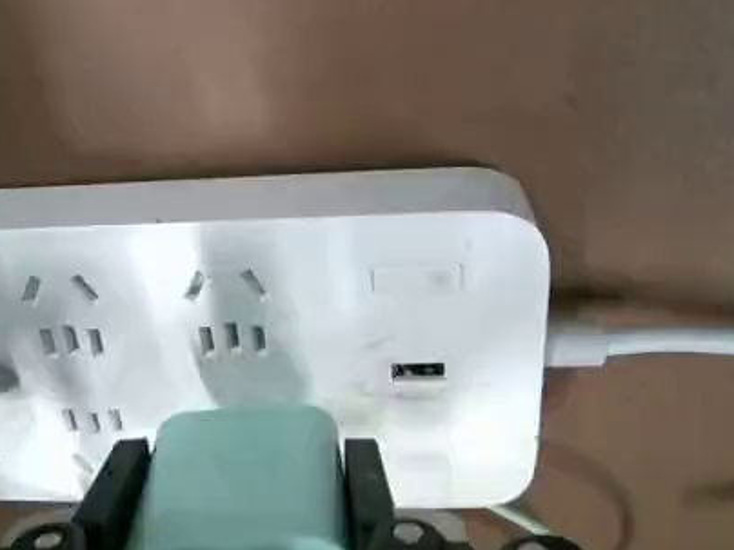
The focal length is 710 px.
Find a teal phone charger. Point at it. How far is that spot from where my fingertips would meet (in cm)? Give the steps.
Where the fingertips would meet: at (251, 467), depth ≈ 15.6 cm
Teal phone charger: at (235, 492), depth ≈ 12.8 cm
Forward = object depth − fingertip depth = 12.8 − 15.6 = -2.8 cm
Right of the fingertips ≈ -0.1 cm
Down from the fingertips ≈ -0.5 cm
Straight-line distance = √(forward² + right² + down²) = √((-2.8)² + (-0.1)² + (-0.5)²) = 2.8 cm
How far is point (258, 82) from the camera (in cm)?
17.1
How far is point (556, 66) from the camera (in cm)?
16.3
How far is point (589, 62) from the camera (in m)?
0.162
